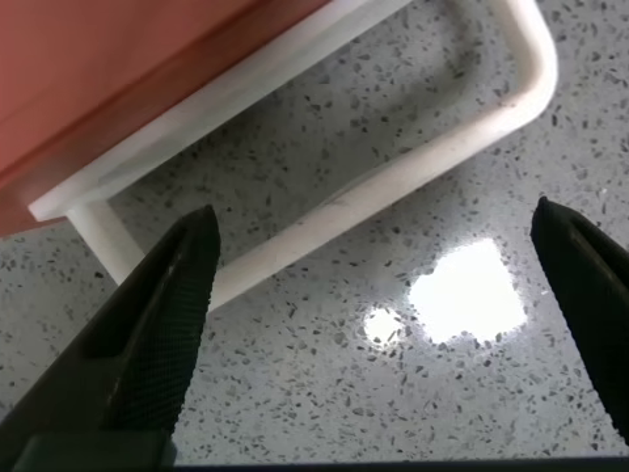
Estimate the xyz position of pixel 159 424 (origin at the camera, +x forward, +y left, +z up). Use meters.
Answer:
(0.082, 0.029, -0.035)

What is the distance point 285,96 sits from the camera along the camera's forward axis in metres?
0.164

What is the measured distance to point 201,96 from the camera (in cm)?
11.1

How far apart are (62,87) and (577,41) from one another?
17.0cm

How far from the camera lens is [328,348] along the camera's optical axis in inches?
7.21

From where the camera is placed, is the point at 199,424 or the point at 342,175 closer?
the point at 342,175

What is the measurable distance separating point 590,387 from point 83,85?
0.216 meters

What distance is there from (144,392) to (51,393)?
14mm

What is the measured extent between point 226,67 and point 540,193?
130mm

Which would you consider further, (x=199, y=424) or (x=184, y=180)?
(x=199, y=424)

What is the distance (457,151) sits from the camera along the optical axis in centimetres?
12.0

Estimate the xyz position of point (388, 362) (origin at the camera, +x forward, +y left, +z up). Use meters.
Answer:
(0.183, -0.032, -0.055)

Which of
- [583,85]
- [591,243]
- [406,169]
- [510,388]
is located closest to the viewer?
[591,243]

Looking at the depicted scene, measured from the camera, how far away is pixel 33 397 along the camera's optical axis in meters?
0.067

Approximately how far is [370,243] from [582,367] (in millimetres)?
110

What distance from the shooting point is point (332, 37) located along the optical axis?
121mm

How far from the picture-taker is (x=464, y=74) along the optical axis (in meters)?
0.158

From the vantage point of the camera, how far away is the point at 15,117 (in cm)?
9.4

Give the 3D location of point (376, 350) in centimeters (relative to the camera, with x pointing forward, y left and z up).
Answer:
(18.2, -2.7, -5.0)

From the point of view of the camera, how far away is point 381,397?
0.610 feet

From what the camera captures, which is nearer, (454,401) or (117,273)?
(117,273)

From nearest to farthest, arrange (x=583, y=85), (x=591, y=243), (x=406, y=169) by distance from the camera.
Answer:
(x=591, y=243) < (x=406, y=169) < (x=583, y=85)

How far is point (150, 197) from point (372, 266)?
0.312 feet
